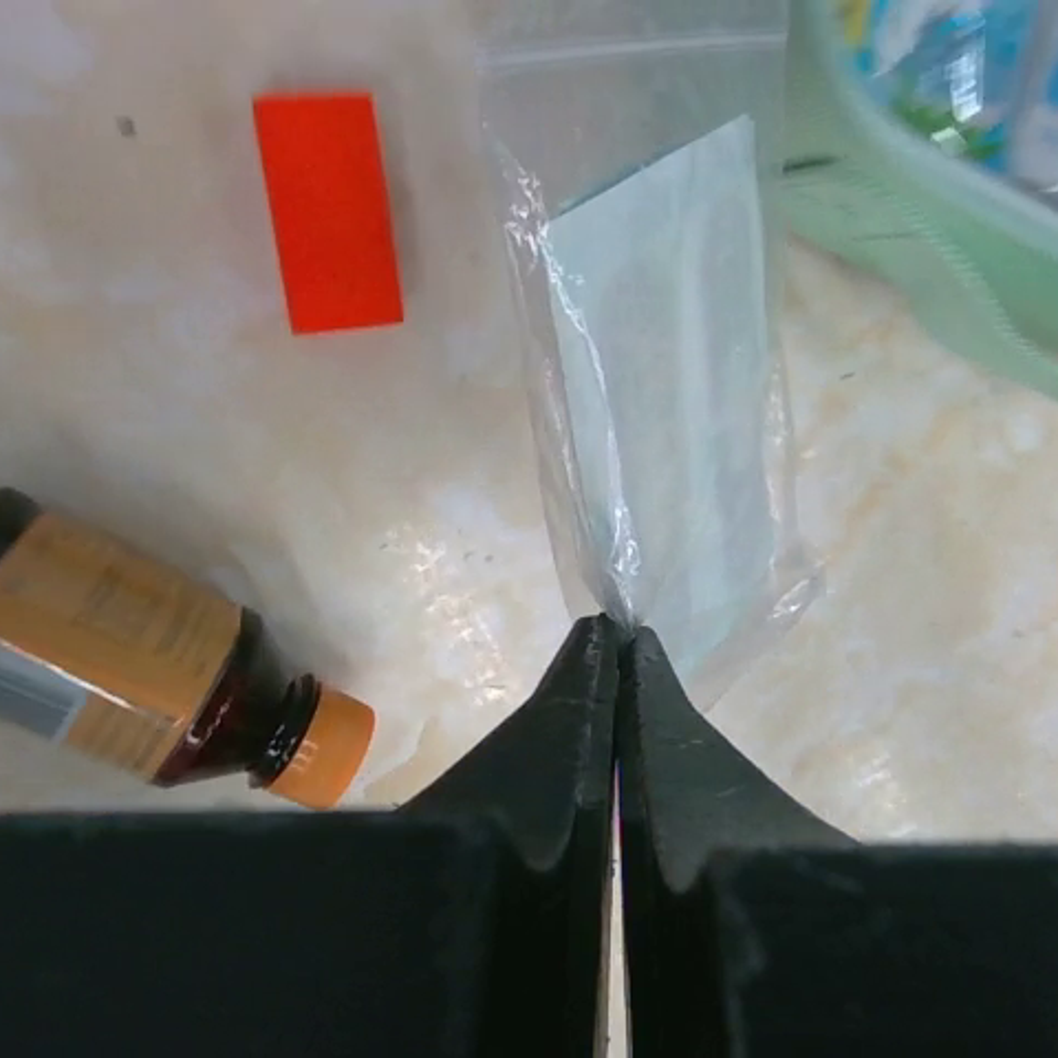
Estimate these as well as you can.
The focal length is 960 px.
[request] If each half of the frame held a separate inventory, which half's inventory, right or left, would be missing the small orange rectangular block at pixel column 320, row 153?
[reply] Right.
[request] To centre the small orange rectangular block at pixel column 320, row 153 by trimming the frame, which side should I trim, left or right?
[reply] Right.
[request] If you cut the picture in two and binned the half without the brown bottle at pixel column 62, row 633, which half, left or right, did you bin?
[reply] Right.
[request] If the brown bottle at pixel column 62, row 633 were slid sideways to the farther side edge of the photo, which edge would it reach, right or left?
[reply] Right.
